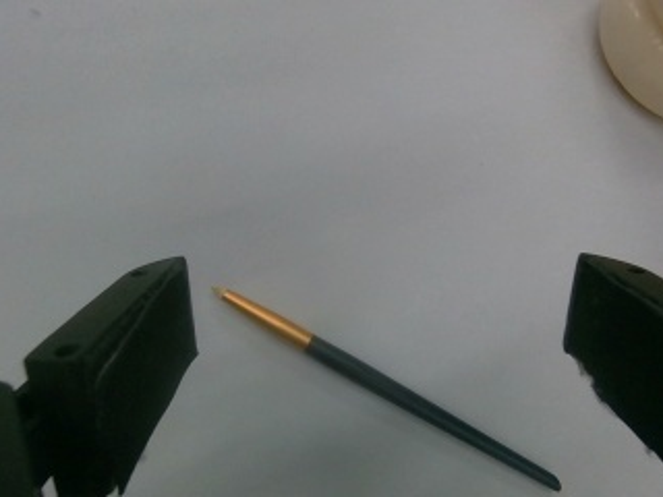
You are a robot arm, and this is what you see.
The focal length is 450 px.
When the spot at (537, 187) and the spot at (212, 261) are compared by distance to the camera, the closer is the spot at (212, 261).
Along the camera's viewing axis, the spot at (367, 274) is 18.3cm out.
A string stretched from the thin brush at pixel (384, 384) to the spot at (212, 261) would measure 8.0cm.
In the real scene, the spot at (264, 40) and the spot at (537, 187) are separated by 14.5cm, point to point.
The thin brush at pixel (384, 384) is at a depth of 16.7cm.
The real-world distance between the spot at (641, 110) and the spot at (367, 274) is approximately 18.3cm.
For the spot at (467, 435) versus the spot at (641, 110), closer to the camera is the spot at (467, 435).
